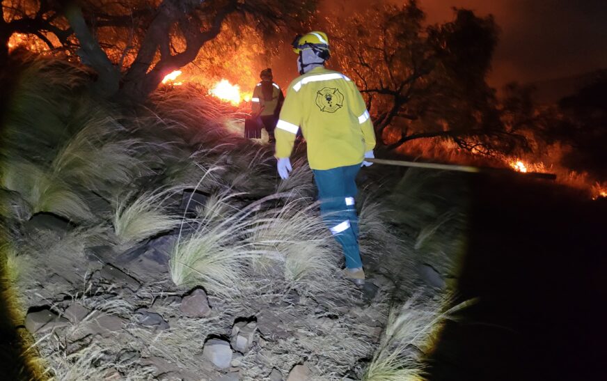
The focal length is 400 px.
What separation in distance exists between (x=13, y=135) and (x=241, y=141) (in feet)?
12.9

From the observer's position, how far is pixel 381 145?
11.4 metres

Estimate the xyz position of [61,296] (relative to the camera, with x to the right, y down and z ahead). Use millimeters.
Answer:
(-1464, 640, 2432)

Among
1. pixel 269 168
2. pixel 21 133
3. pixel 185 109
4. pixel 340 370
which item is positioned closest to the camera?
pixel 340 370

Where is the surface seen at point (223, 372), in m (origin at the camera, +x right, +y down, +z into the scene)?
(-0.47, 1.06, 2.35)

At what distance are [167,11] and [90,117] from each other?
3.28m

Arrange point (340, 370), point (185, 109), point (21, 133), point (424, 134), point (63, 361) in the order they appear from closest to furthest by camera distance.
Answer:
point (63, 361) → point (340, 370) → point (21, 133) → point (185, 109) → point (424, 134)

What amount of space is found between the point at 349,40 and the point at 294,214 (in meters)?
9.32

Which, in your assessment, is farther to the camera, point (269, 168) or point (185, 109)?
point (185, 109)

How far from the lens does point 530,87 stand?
1209 centimetres

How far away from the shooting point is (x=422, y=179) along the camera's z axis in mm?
8633

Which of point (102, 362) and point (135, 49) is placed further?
point (135, 49)

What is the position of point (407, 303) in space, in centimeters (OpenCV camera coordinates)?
(89, 96, 343)

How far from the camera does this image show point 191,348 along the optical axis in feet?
7.92

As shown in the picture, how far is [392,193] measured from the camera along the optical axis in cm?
753

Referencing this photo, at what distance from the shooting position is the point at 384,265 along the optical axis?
4.61 m

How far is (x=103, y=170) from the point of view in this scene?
4262mm

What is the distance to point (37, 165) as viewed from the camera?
384 cm

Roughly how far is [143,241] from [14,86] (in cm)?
344

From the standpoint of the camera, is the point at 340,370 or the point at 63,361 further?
the point at 340,370

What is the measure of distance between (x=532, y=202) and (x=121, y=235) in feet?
39.7

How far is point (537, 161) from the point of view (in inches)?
537

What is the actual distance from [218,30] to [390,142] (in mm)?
6569
